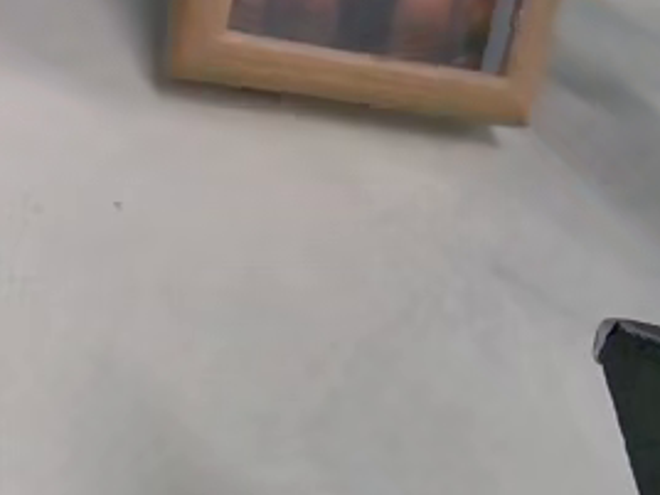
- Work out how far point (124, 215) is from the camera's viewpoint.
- 250 millimetres.
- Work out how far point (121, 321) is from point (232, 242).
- 45 millimetres.
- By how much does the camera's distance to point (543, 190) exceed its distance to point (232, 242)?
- 63 millimetres.
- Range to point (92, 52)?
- 306 millimetres.
